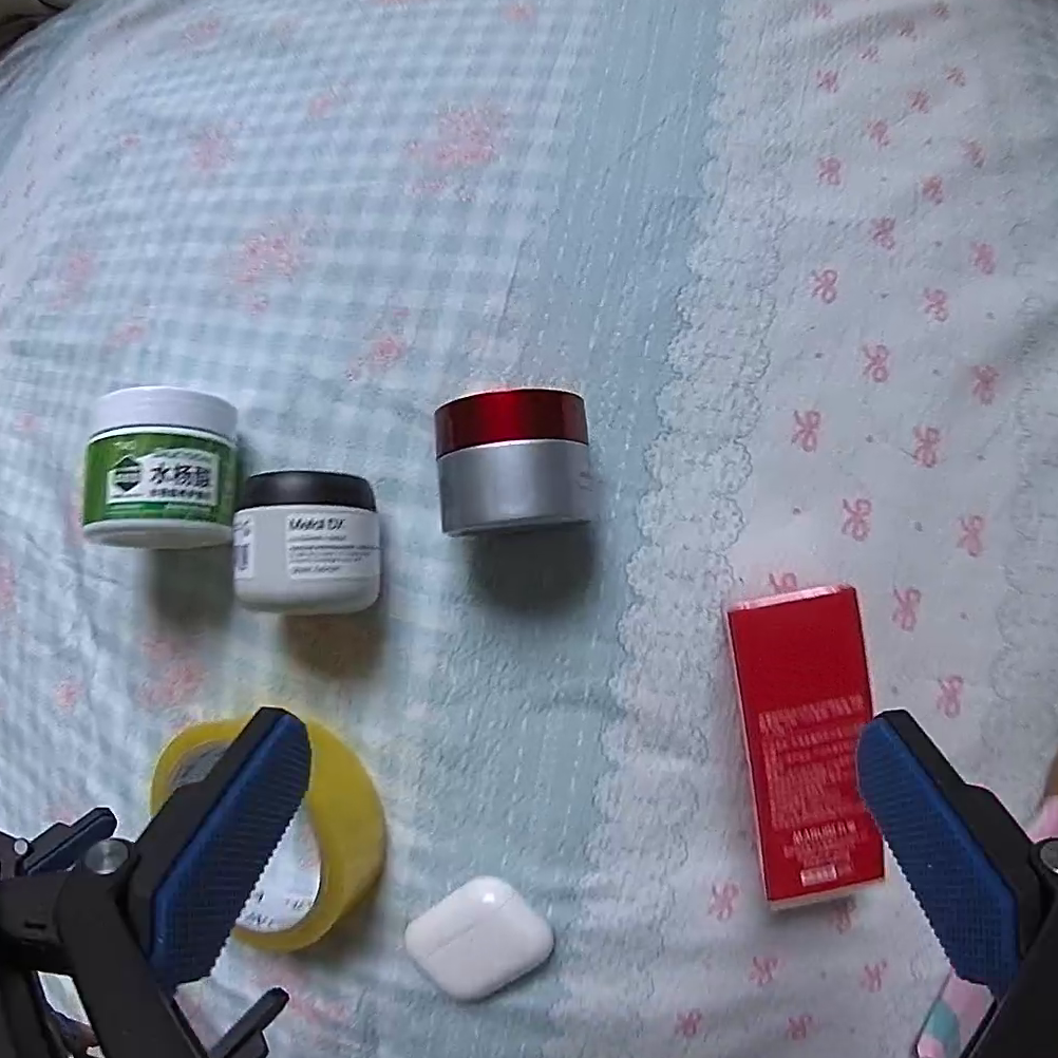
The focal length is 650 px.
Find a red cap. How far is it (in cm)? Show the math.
Pixel: (511, 414)
Endpoints: (435, 427), (584, 412)
Span in the image = √((584 − 435)² + (427 − 412)²) = 150 px
Physical span ≈ 4.9 cm
Depth = focal length × physical span ÷ span in the image = 650 × 4.9 ÷ 150 = 21.2 cm
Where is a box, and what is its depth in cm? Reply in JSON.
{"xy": [798, 647], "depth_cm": 18.6}
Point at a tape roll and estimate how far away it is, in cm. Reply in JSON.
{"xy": [323, 866], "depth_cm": 20.2}
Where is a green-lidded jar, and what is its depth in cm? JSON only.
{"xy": [165, 447], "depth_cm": 20.6}
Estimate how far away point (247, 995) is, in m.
0.227
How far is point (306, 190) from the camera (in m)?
0.271
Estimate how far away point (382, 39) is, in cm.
27.9
